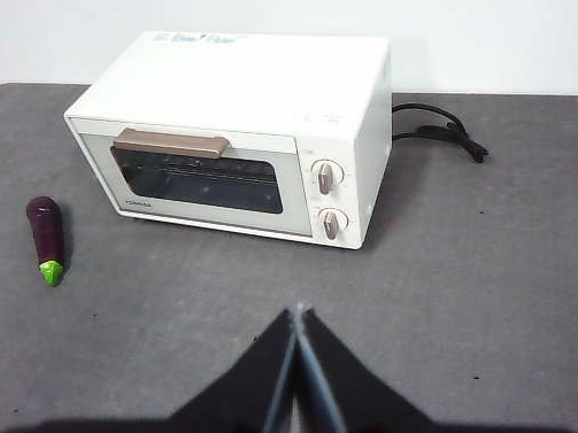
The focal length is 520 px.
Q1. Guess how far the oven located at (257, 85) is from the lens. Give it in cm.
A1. ~61.8 cm

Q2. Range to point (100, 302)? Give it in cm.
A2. ~68.3 cm

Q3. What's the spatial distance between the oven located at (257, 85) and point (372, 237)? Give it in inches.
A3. ~9.9 in

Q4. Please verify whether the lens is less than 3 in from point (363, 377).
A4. No

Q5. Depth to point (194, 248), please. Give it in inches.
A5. ~28.7 in

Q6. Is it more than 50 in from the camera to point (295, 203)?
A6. No

